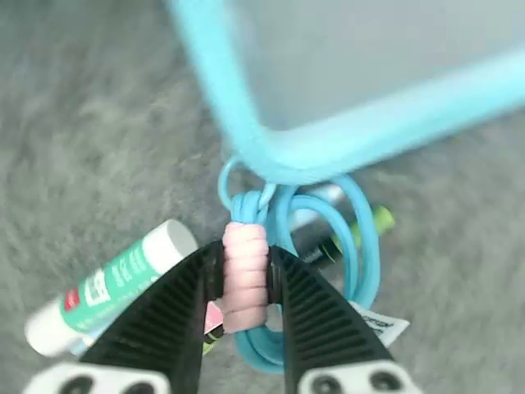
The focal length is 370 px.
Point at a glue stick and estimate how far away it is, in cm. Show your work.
Position in the image: (90, 305)
Endpoints: (31, 345), (191, 234)
Span in pixels = √((191 − 31)² + (345 − 234)²) = 195 px
Physical span ≈ 8.5 cm
Depth = focal length × physical span ÷ span in pixels = 370 × 8.5 ÷ 195 = 16.1 cm
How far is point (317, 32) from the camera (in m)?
0.13
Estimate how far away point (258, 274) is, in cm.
12.9
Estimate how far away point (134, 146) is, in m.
0.14
